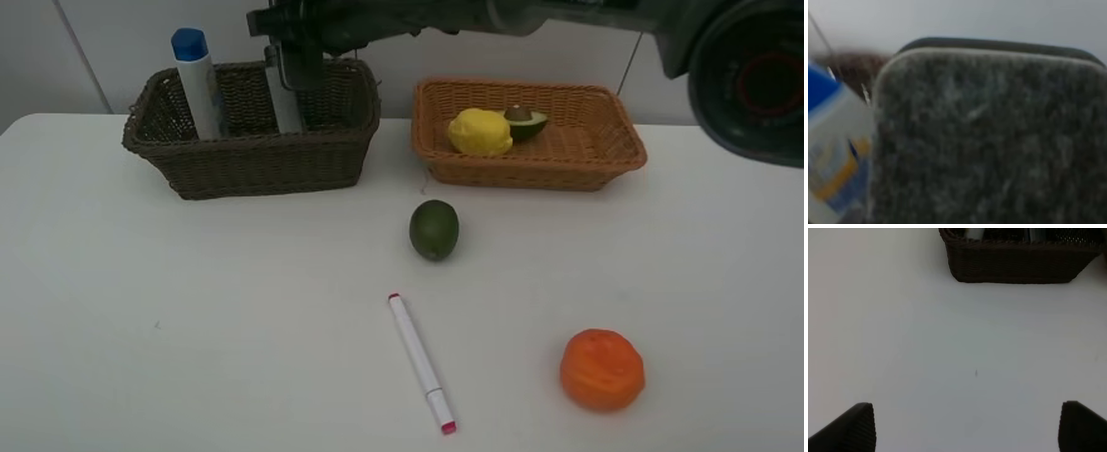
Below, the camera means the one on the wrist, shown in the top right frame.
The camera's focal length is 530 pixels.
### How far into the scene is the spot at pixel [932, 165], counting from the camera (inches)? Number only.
4.1

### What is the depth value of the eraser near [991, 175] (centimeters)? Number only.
10.5

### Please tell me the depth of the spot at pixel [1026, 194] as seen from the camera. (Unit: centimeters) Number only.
10.5

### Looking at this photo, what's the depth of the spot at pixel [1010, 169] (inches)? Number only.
4.1

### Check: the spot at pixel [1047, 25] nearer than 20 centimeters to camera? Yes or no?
No

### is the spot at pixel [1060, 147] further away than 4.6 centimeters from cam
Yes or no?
Yes

